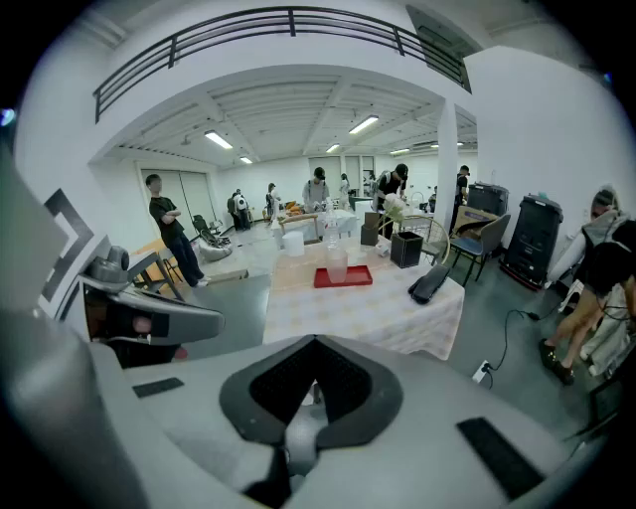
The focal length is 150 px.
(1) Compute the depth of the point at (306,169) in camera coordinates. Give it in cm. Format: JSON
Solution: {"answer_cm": 487.1}
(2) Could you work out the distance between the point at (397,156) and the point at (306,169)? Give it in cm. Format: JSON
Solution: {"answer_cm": 352.3}
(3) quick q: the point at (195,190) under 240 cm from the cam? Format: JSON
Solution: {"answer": false}
